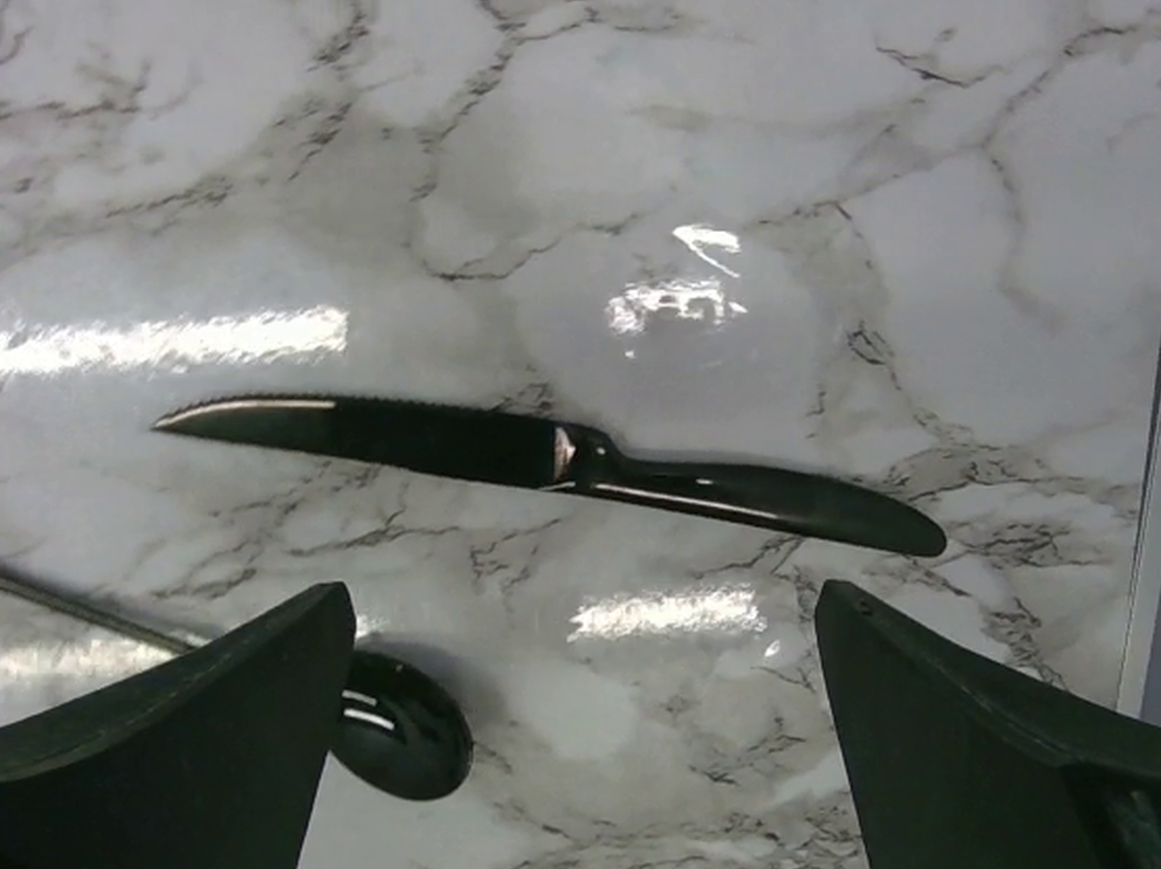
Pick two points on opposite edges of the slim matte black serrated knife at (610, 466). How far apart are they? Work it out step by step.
True size ≈ 19.8 cm
Edges: (214, 402), (929, 519)
Size in pixels = √((929 − 214)² + (519 − 402)²) = 725 px
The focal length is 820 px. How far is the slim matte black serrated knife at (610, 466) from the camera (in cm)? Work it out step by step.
Depth = focal length × true size ÷ size in pixels = 820 × 19.8 ÷ 725 = 22.4 cm
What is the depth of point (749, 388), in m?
0.223
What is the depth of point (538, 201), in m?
0.207
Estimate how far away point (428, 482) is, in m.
0.224
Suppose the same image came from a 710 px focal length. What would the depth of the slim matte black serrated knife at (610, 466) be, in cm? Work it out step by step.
Depth = focal length × true size ÷ size in pixels = 710 × 19.8 ÷ 725 = 19.4 cm
